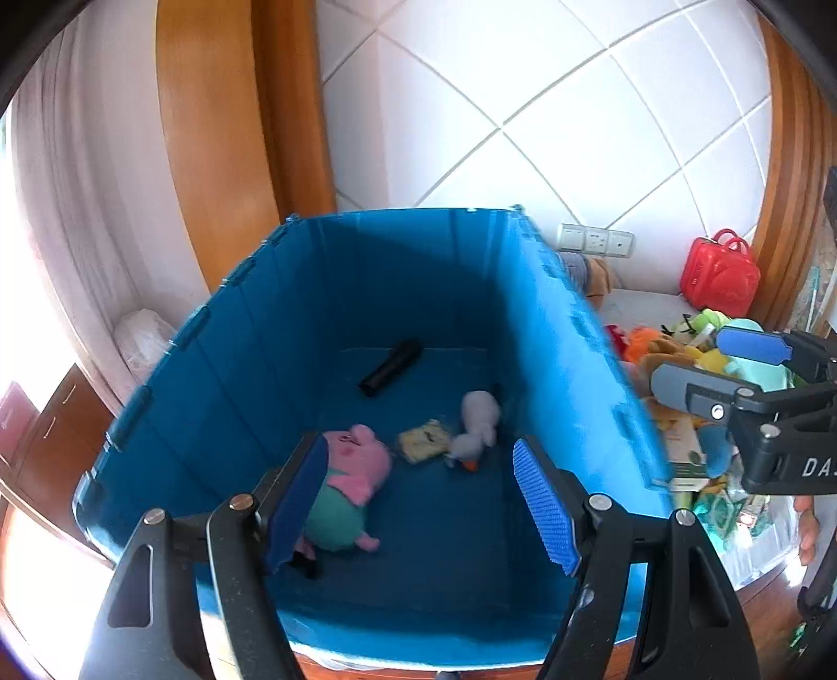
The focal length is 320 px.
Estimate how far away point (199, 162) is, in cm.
54.0
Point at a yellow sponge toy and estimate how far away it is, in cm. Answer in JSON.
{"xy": [423, 439], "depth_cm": 49.1}
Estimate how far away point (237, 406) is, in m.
0.330
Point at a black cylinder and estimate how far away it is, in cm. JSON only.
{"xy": [389, 366], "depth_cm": 60.7}
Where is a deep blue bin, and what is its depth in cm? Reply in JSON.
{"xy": [251, 335], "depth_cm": 36.9}
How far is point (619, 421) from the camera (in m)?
0.177
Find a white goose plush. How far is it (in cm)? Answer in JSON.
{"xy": [476, 424], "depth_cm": 47.9}
